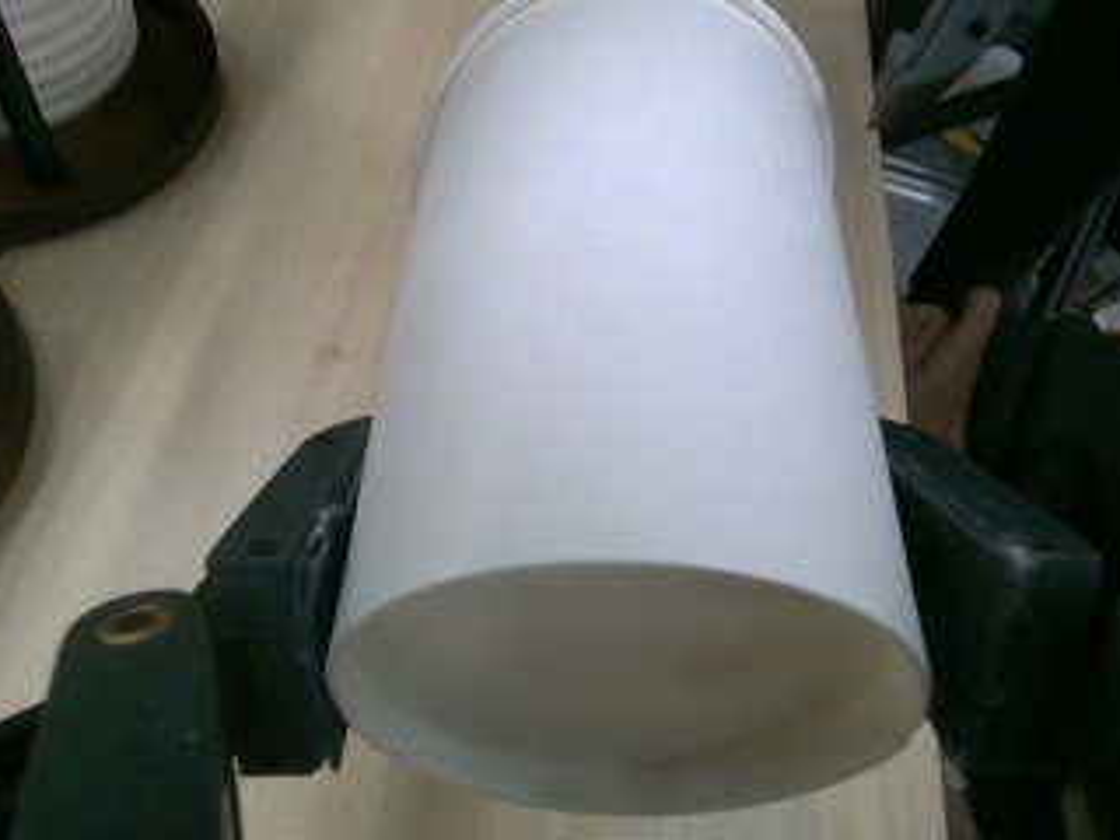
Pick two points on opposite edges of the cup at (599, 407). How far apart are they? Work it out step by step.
Physical span ≈ 4.8 cm
Endpoints: (379, 407), (876, 407)
Span in pixels = 876 − 379 = 497 px
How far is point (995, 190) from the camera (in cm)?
38.3
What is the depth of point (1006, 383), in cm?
29.3
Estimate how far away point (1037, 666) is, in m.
0.07
